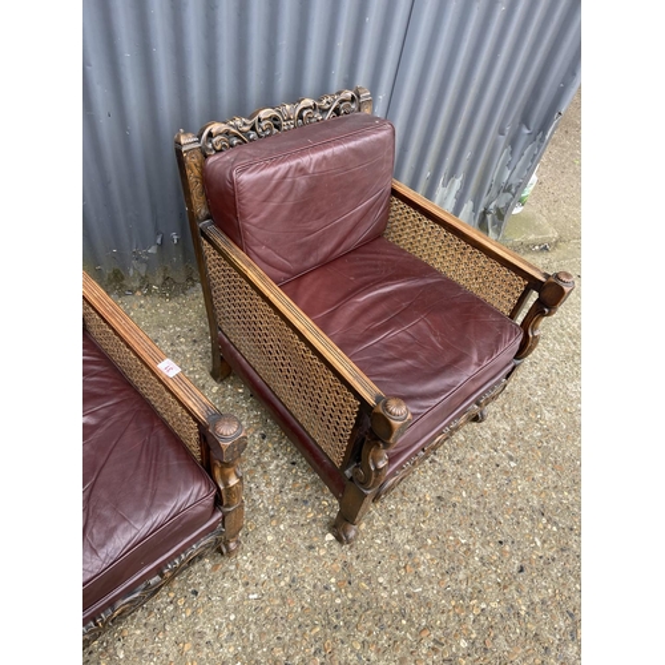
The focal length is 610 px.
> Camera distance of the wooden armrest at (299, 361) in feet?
4.4 ft
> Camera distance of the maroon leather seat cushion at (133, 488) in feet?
3.7 ft
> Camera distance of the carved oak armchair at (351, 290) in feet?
5.2 ft
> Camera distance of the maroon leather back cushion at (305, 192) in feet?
4.7 ft
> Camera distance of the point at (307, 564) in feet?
4.9 ft
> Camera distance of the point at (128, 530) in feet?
3.6 ft
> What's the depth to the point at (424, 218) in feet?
5.5 ft
